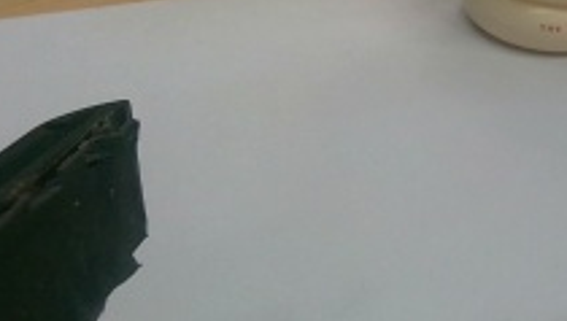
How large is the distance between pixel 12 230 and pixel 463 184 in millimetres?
212

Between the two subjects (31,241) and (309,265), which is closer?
(31,241)

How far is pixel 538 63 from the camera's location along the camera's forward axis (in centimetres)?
32.5

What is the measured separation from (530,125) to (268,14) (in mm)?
182

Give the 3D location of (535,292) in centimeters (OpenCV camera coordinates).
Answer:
(9.2, 4.8, 20.6)

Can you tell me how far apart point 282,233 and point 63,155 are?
0.162 m

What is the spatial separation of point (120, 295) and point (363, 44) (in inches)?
7.91

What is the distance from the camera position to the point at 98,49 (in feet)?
1.135

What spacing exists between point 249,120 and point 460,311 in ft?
0.454

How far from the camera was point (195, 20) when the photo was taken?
1.226 ft

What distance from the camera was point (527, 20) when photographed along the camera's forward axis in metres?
0.318

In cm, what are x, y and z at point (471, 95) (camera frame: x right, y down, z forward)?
(10.0, -3.4, 30.1)

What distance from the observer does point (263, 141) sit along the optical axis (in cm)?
27.9

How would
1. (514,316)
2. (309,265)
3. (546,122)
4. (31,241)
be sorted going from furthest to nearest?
(546,122), (309,265), (514,316), (31,241)

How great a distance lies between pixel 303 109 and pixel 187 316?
0.124 meters

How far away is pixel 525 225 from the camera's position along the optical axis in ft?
0.757

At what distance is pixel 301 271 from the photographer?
22.1 centimetres

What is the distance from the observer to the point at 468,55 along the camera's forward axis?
0.334m

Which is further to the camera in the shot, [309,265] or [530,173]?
[530,173]

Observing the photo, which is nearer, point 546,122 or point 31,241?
point 31,241

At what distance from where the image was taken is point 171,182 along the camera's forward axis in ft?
0.853

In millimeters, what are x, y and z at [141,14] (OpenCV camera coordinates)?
(-88, -93, 379)

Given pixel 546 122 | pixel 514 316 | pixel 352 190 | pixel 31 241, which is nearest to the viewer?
pixel 31 241
